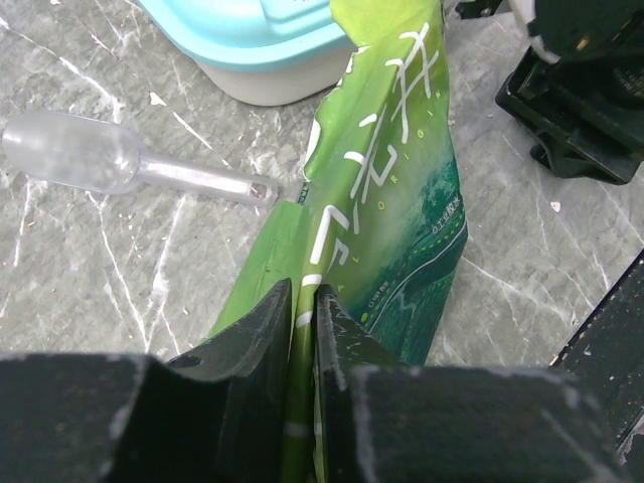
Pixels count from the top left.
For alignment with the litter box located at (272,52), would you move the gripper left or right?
Left, that's it.

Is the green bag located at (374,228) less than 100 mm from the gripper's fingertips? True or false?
true

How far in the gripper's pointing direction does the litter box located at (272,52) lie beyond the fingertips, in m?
0.204 m or so.

